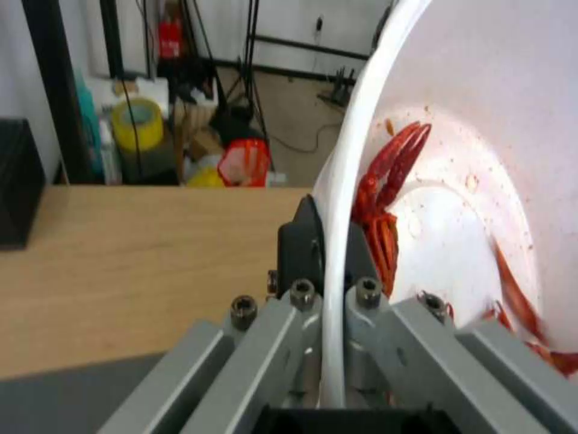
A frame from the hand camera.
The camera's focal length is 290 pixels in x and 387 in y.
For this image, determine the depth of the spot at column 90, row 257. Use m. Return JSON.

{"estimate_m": 0.442}

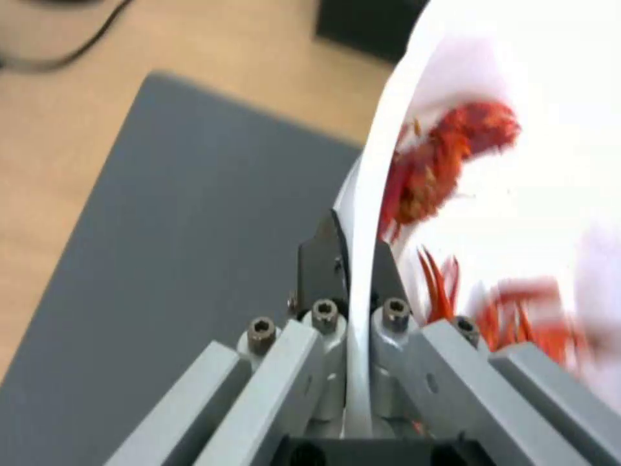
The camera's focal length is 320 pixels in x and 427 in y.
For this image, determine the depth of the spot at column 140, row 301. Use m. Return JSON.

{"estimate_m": 0.277}

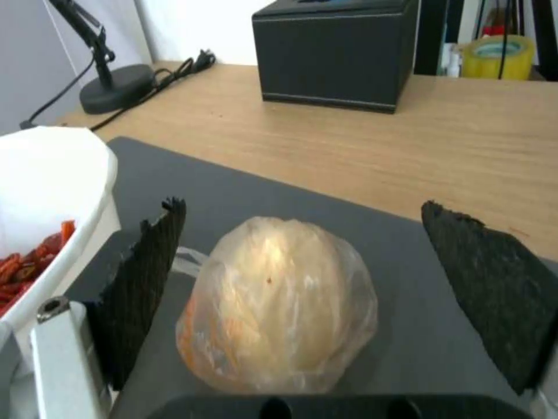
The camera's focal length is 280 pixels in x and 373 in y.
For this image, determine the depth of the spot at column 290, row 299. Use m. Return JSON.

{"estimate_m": 0.147}

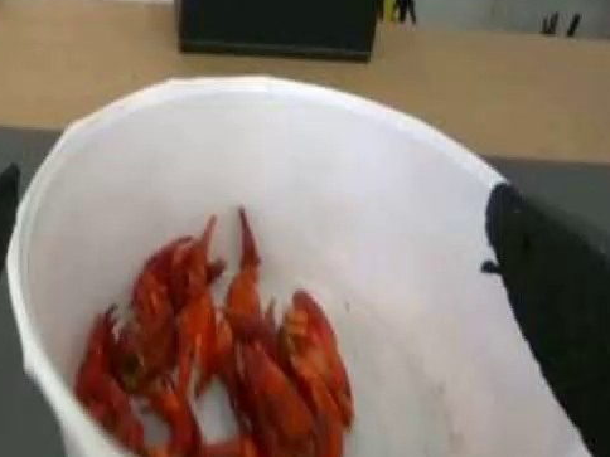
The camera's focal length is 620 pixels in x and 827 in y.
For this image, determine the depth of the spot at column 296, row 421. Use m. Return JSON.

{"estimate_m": 0.274}

